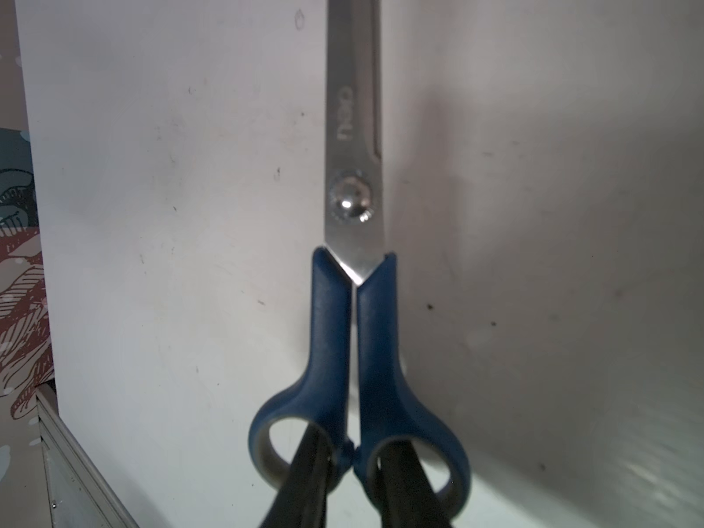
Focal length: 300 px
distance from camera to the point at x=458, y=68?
about 7.3 centimeters

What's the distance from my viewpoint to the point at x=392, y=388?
about 7.2 centimeters

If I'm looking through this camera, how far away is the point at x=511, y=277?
about 7.5 centimeters

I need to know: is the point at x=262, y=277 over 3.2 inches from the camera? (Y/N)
Y

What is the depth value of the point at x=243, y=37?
about 10.5 centimeters

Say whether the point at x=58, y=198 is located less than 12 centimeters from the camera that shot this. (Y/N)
N

